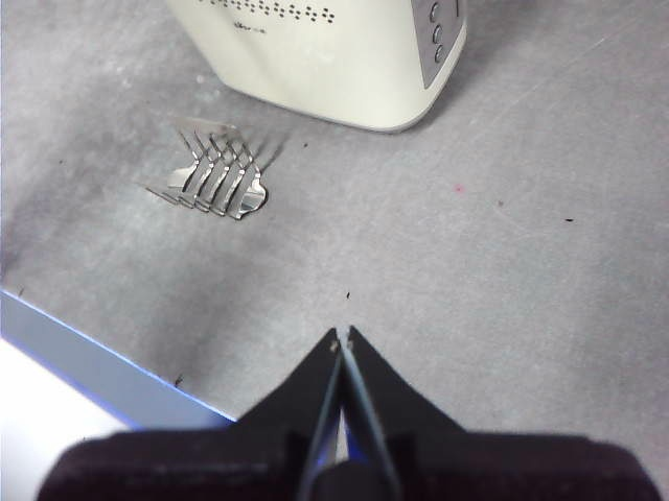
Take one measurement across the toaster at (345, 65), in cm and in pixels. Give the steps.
Physical span ≈ 23.5 cm
Edge pixels: (211, 65), (454, 65)
Span in the image = 454 - 211 = 243 px
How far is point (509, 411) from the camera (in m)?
0.332
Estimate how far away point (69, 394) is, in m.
0.441
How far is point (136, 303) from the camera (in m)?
0.452
